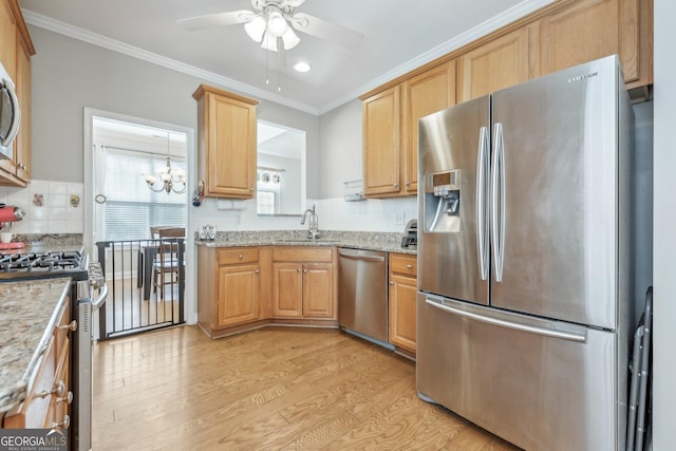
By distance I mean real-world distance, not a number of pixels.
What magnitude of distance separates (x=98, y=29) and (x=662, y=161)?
386cm

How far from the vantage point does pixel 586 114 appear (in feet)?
4.24

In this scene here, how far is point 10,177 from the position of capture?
191 cm

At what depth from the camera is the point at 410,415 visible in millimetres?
1786

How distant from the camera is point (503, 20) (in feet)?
7.82

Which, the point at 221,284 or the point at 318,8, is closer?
the point at 318,8

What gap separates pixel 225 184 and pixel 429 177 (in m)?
2.16

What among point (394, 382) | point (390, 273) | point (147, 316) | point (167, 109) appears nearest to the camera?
point (394, 382)

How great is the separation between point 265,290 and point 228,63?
7.63ft

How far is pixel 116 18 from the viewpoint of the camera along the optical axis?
96.9 inches

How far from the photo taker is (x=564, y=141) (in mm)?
1348

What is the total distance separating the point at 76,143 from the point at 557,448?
3.81 m

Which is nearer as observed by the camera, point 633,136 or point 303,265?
point 633,136

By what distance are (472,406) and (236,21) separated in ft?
8.75

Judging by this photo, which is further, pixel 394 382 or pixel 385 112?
pixel 385 112

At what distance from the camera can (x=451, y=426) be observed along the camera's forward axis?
1.70 meters

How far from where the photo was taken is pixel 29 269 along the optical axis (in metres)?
1.23

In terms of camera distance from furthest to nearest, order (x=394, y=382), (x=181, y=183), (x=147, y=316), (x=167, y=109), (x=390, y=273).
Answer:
(x=181, y=183) → (x=147, y=316) → (x=167, y=109) → (x=390, y=273) → (x=394, y=382)

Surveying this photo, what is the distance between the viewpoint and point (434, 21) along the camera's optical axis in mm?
2486

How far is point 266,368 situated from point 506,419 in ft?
5.21

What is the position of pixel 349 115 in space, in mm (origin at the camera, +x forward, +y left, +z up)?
(3828, -137, 1352)

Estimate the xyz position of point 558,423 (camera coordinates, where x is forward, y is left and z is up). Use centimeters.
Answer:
(135, -96, -86)

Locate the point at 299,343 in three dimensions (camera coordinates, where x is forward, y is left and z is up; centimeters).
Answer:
(281, 35, -107)
